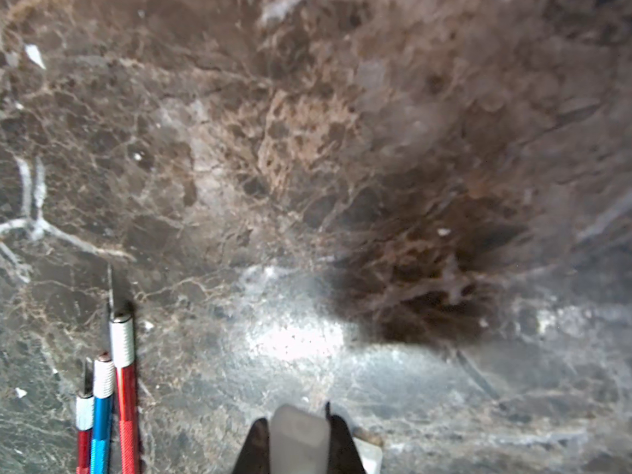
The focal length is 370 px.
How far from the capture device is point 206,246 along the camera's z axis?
120mm

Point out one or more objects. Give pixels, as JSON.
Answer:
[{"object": "clear protective cap", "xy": [299, 466]}]

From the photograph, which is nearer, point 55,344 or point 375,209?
point 375,209

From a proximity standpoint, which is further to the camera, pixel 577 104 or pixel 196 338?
pixel 196 338

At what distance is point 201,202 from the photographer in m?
0.115

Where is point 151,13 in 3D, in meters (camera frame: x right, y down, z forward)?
(-0.047, -0.059, 0.099)

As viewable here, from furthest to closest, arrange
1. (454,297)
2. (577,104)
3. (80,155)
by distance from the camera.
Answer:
(80,155) > (454,297) > (577,104)

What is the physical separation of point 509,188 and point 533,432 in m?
0.066

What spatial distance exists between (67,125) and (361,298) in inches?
4.46

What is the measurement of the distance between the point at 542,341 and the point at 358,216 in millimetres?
55

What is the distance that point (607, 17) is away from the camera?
0.074m

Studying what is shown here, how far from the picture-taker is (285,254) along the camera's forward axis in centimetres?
11.3

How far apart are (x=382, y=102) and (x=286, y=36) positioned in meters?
0.029

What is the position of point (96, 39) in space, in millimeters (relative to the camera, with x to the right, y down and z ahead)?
(-68, -57, 107)

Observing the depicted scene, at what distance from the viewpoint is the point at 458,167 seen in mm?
90

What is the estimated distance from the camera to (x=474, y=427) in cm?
11.3

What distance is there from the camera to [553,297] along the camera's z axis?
94 mm

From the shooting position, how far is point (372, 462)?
128 millimetres
